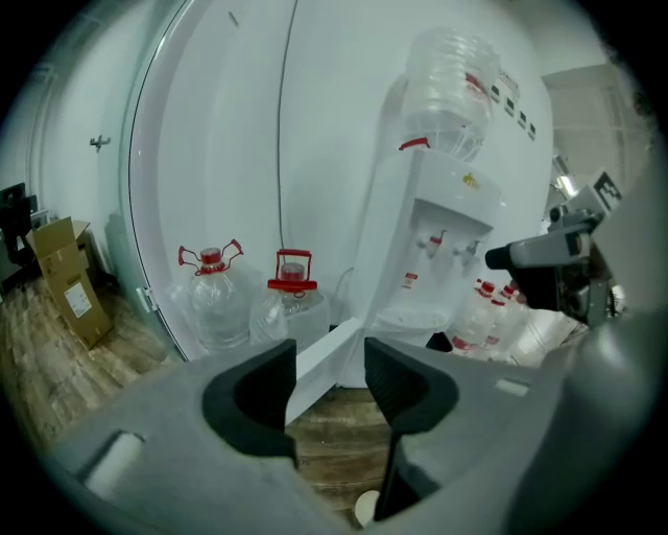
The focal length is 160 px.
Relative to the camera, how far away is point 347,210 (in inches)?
20.83

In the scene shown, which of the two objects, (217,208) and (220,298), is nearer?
(220,298)

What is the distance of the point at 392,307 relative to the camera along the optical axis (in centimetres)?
40.8

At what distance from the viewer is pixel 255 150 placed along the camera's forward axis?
420 mm

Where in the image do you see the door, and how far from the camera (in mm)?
[318,366], 307 mm

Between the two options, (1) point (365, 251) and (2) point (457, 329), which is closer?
(1) point (365, 251)

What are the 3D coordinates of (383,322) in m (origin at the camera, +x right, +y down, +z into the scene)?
(0.132, 0.151, 0.380)

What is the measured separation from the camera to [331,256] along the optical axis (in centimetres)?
59.7

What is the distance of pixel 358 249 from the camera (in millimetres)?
591

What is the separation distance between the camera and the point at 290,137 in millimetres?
415

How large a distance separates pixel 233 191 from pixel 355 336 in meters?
0.62

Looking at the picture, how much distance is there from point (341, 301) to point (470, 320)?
577 mm

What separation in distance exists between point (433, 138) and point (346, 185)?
0.963 ft

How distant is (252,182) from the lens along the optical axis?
0.46 metres

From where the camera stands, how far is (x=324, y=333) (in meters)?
0.43

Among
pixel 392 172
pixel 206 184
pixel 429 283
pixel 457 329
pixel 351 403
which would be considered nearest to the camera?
pixel 392 172

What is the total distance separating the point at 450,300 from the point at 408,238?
24.7 centimetres

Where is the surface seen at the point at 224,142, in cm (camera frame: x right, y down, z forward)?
(-36.2, -40.9, 39.3)
